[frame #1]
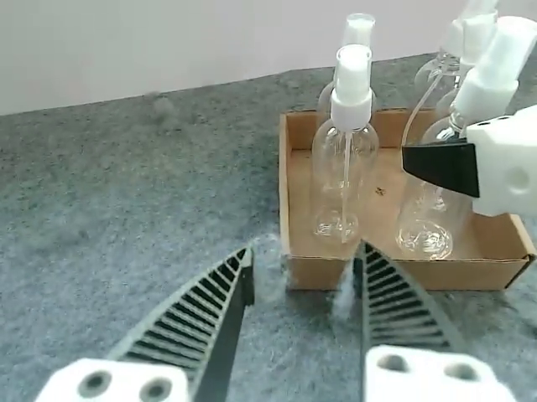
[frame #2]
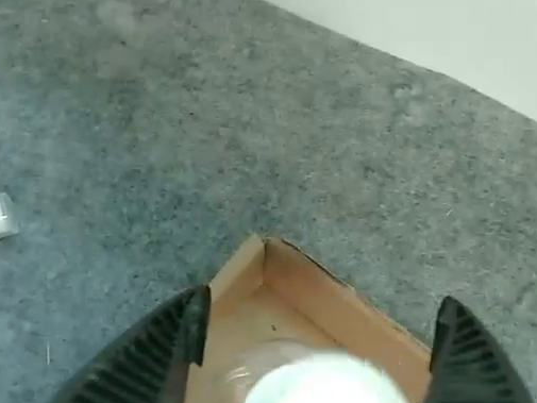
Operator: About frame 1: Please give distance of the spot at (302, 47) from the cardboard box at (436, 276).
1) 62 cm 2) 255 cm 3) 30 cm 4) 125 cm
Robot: 3
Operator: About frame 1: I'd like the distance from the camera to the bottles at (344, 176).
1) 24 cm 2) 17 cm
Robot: 1
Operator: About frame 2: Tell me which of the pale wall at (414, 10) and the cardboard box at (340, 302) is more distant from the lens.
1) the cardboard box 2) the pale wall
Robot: 2
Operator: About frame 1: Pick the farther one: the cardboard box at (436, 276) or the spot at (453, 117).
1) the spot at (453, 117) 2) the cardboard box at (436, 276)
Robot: 2
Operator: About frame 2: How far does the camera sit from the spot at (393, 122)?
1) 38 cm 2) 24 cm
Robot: 2
